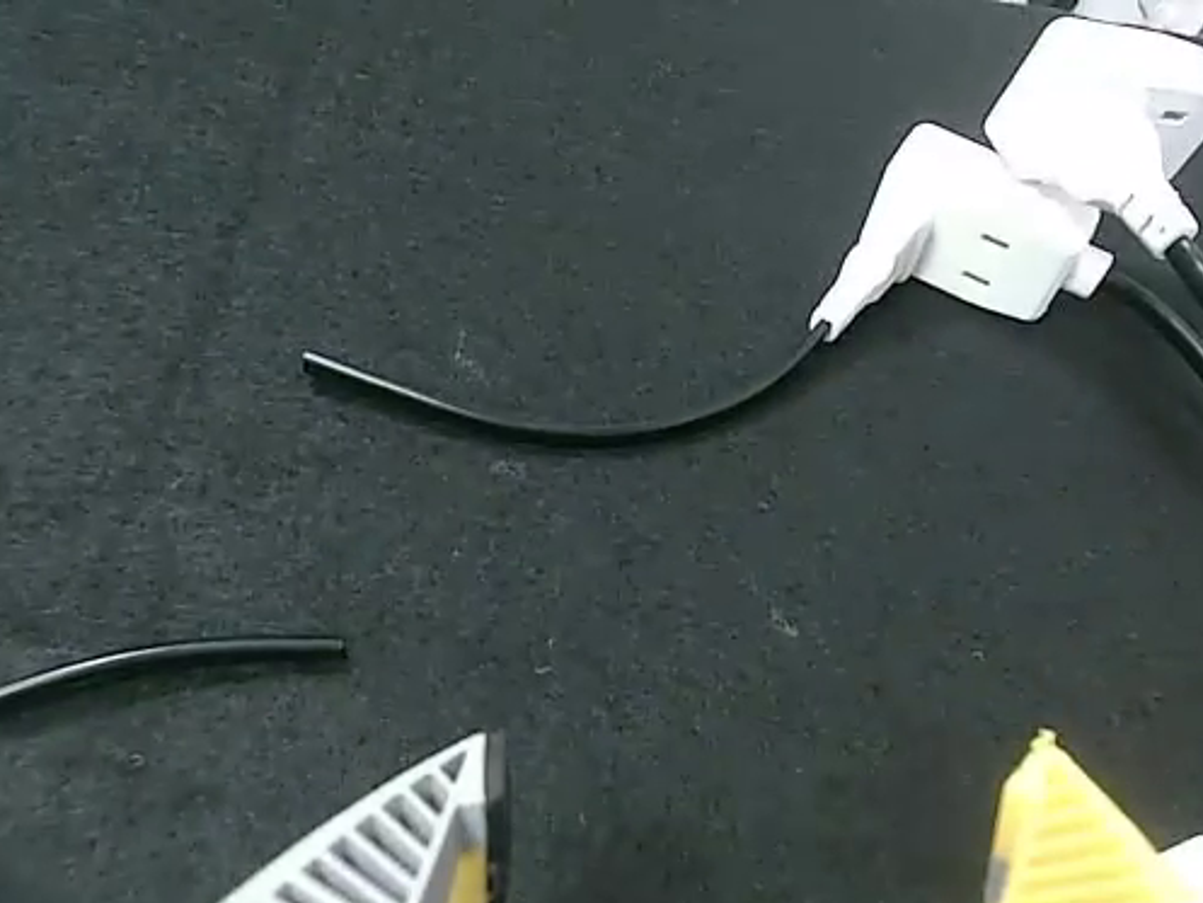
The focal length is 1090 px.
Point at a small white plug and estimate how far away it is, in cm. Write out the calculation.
Location: (957, 223)
Edges: (867, 222), (1042, 311)
Size in pixels = sqrt((1042 - 867)**2 + (311 - 222)**2) = 196 px
Actual size ~ 4.6 cm
Depth = focal length * actual size / size in pixels = 1090 * 4.6 / 196 = 25.6 cm
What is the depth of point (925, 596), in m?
0.21
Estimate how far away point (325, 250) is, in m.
0.24
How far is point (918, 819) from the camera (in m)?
0.19
